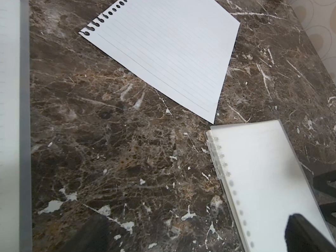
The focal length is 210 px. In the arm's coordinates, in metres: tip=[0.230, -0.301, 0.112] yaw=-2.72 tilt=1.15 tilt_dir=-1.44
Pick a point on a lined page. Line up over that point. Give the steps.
Lined page: pixel (163, 47)
Spot straight below the gripper: (126, 240)
Gap right in the picture: about 0.010 m
Gap up in the picture: about 0.206 m
Picture right, in the arm's axes = (cos(yaw), sin(yaw)) = (cos(-2.72), sin(-2.72)) = (-0.912, -0.409)
Picture up, in the arm's axes = (-sin(yaw), cos(yaw)) = (0.409, -0.912)
Move = gap right * picture right + gap up * picture up = 0.010 * (-0.912, -0.409) + 0.206 * (0.409, -0.912) = (0.075, -0.192) m
Goal = tip + move = (0.230, -0.301) + (0.075, -0.192) = (0.305, -0.493) m
Length of the move = sqrt(0.075^2 + (-0.192)^2) = 0.206 m
Lined up before the move (within 0.02 m)? 0.206 >= 0.02, so no
